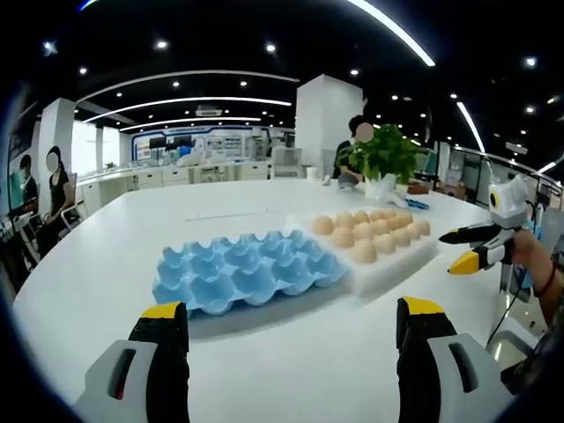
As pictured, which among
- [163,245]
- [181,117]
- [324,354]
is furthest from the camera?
[181,117]

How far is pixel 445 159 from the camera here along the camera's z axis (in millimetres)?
4542

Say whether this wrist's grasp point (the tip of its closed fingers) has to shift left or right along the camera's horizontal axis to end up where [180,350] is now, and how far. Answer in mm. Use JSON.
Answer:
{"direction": "left", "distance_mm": 47}

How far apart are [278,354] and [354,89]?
14.385 ft

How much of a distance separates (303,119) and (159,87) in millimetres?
3697

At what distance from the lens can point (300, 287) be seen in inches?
8.14

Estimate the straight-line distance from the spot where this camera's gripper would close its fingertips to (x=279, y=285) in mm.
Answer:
68

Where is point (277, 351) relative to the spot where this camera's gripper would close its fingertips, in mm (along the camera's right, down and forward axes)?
(-8, 77, 19)

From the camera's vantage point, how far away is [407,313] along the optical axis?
0.247 ft

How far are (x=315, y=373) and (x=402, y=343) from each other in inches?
4.01

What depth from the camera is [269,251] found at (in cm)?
27.2

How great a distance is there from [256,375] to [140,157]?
22.322 feet

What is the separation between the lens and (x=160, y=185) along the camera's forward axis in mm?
2177

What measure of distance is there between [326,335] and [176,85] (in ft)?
16.578

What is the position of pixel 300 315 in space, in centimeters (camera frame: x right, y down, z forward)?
(1.3, 11.3, 19.0)

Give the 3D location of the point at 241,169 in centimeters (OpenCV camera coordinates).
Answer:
(-71.6, -70.9, 274.9)

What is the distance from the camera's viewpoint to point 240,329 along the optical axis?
16.5 cm

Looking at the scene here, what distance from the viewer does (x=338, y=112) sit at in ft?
10.410

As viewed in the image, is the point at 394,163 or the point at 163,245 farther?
the point at 394,163

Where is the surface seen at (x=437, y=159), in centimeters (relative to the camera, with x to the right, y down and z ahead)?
(165.3, -62.1, 152.1)

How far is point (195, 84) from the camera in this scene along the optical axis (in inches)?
129.49

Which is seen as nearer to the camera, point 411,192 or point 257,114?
point 411,192

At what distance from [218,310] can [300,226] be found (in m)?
0.232

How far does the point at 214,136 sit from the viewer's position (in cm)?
533.1

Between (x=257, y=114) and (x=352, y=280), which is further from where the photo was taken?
(x=257, y=114)

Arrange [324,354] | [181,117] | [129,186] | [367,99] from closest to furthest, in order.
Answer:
1. [324,354]
2. [129,186]
3. [367,99]
4. [181,117]

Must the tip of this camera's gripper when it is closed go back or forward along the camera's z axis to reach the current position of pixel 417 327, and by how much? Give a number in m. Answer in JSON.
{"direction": "back", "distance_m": 0.065}
